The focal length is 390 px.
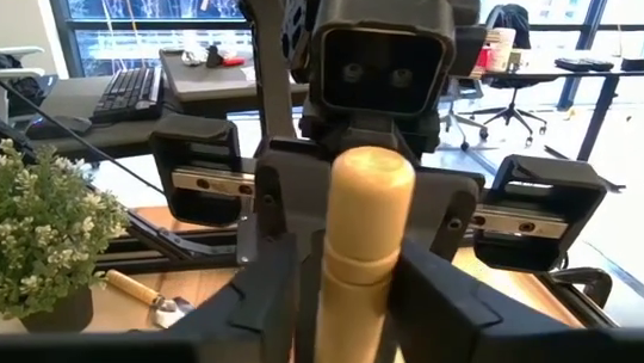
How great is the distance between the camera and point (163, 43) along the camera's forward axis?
329.3cm

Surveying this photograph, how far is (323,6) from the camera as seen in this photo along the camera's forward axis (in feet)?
0.462

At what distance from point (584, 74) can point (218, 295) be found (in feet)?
9.533

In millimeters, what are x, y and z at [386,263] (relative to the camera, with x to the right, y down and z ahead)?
(14, 18, 85)

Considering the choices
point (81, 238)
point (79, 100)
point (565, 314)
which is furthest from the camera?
point (79, 100)

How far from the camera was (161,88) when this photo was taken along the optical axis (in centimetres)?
104.5

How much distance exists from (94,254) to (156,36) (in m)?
3.388

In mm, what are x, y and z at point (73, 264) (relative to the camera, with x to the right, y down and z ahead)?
(-241, 80, 363)

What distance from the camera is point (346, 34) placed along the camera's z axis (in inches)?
5.30

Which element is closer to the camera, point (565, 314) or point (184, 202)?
point (184, 202)

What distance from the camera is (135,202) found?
0.705m

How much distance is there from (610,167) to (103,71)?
4267mm

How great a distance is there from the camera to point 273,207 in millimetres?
152

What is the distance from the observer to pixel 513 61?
2296 mm

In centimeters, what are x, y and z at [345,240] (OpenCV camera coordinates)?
(0.5, 1.2, 8.2)

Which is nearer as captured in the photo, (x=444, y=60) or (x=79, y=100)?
(x=444, y=60)

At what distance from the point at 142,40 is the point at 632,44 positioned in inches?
188.71

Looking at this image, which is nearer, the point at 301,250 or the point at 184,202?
the point at 301,250

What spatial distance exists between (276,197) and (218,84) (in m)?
0.829

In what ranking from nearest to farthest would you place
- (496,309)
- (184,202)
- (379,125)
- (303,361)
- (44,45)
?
1. (496,309)
2. (303,361)
3. (379,125)
4. (184,202)
5. (44,45)

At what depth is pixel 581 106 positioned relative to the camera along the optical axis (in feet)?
12.957

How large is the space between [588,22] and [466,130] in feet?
5.465

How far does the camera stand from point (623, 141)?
11.716 feet
